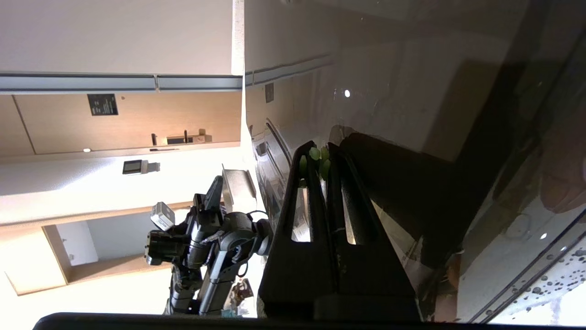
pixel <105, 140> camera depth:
88 inches
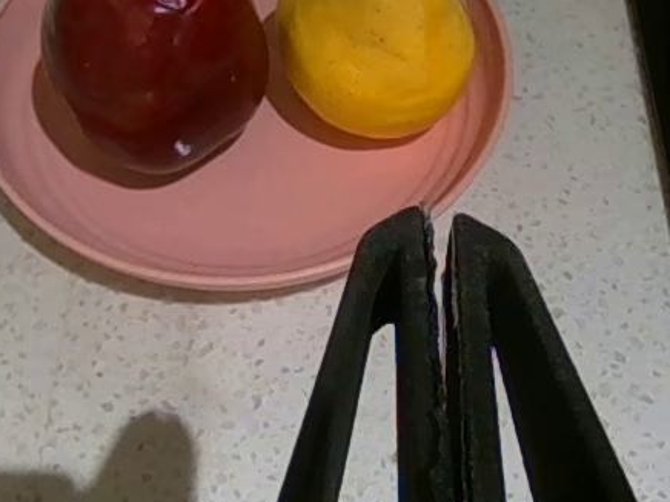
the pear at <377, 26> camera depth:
13 inches
